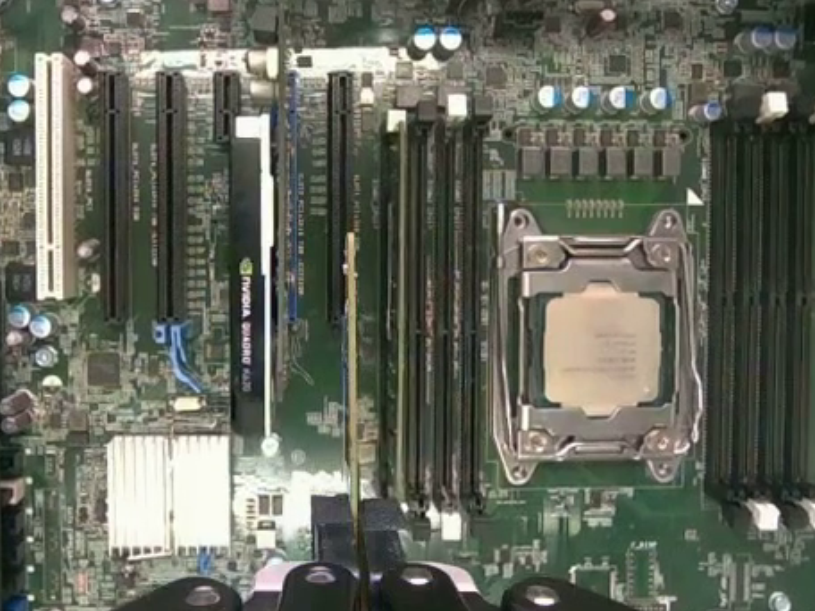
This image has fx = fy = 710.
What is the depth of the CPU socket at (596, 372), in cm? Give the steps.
Actual span ≈ 8.3 cm
Edges: (596, 236), (596, 460)
Apparent span = 460 − 236 = 224 px
Distance = focal length × actual span / apparent span = 710 × 8.3 / 224 = 26.3 cm
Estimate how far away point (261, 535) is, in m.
0.263
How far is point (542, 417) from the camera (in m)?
0.258
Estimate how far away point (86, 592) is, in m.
0.263
